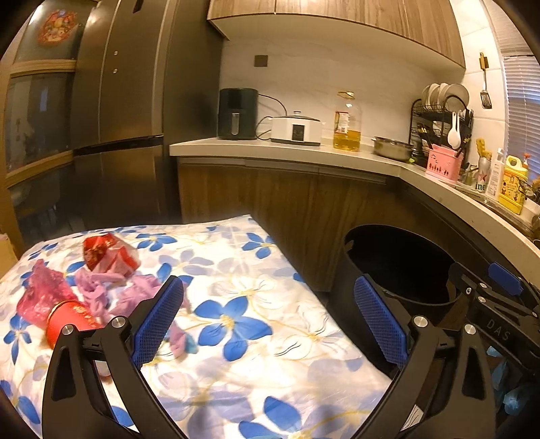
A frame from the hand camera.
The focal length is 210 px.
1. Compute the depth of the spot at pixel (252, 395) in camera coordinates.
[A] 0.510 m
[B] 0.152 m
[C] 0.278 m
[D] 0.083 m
[B] 0.152 m
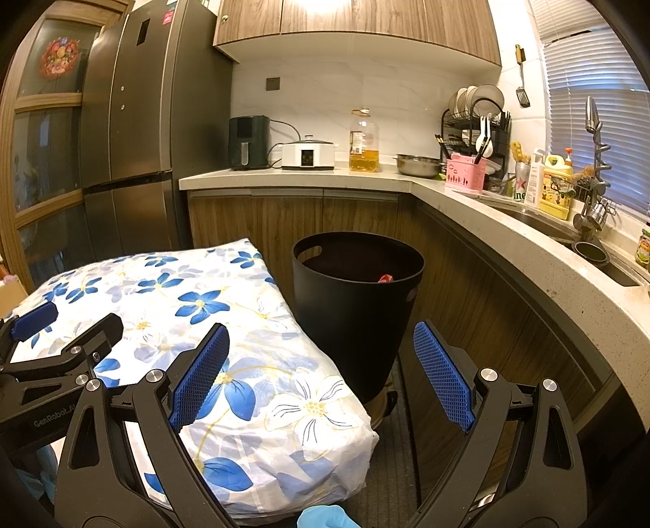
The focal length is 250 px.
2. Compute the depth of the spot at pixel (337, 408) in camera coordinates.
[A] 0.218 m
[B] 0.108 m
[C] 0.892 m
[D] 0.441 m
[A] 0.218 m
